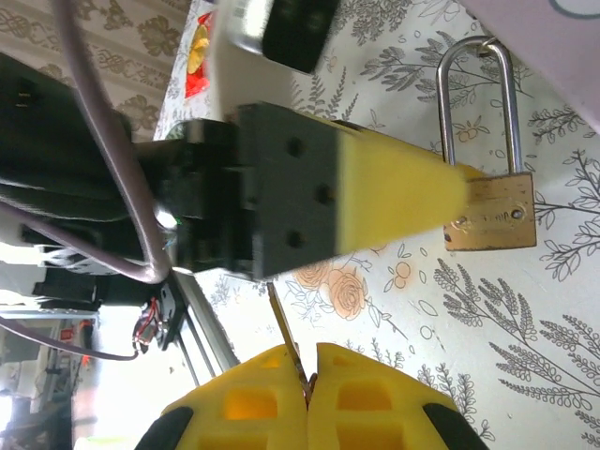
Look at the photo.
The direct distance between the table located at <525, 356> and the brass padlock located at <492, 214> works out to 0.056 m.
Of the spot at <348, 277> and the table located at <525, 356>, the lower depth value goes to the table located at <525, 356>.
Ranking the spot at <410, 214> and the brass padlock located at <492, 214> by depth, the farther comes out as the brass padlock located at <492, 214>.
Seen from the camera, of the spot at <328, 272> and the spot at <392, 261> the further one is the spot at <328, 272>.
